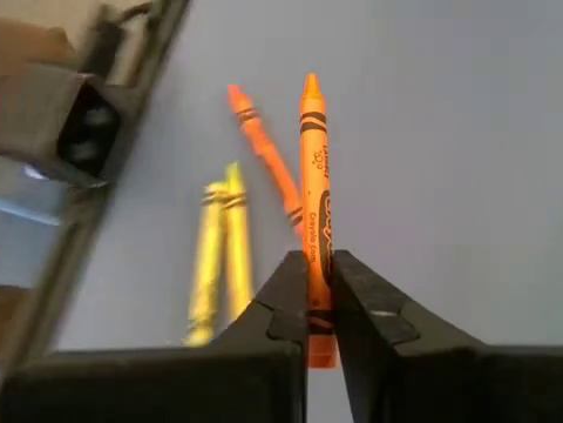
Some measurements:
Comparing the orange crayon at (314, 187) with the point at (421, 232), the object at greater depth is the point at (421, 232).
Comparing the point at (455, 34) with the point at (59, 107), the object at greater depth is the point at (455, 34).
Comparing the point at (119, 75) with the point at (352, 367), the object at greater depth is the point at (119, 75).
